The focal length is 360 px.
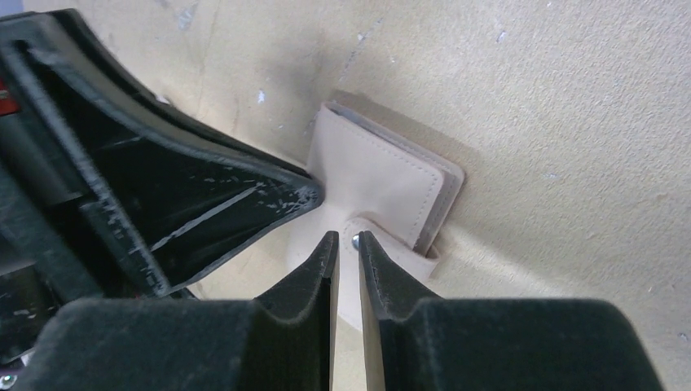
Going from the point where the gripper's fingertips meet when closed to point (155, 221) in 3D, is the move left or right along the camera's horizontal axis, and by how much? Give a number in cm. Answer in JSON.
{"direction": "left", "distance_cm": 7.5}

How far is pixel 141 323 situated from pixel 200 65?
0.812ft

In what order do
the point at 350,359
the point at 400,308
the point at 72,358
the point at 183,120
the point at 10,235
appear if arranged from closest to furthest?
the point at 72,358 < the point at 400,308 < the point at 10,235 < the point at 183,120 < the point at 350,359

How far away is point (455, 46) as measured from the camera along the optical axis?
0.140 metres

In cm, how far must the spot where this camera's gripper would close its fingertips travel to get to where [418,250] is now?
3.5

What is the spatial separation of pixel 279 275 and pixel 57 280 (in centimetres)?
15.1

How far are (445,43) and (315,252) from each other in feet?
0.322

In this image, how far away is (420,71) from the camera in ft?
0.499

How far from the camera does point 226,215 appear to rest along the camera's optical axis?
0.152m

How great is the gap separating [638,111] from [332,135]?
117 millimetres

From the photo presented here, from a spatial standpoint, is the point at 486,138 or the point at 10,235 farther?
the point at 486,138

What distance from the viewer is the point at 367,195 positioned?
0.167 meters

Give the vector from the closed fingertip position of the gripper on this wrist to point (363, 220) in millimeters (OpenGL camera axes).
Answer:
(7, 6, -19)

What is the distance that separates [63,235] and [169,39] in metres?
0.194

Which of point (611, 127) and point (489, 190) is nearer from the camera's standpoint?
point (611, 127)

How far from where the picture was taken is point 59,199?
4.24 inches

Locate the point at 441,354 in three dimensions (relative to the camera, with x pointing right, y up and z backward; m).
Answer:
(0.008, -0.015, -0.033)

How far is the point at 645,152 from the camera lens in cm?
11.5

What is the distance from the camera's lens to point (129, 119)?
0.111 meters

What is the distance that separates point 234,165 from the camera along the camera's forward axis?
14.3 cm

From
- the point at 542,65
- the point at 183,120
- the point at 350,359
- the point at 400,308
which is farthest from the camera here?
the point at 350,359

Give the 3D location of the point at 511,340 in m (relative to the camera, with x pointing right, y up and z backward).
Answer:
(0.014, -0.013, -0.032)

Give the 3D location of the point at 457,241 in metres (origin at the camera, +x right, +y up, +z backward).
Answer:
(0.049, -0.019, -0.164)

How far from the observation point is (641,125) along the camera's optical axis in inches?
4.47

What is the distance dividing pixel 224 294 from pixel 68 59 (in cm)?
24.9

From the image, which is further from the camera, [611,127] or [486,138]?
[486,138]

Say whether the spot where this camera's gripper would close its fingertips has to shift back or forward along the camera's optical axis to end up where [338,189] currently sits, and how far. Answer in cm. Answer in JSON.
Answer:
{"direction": "forward", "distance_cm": 2.7}
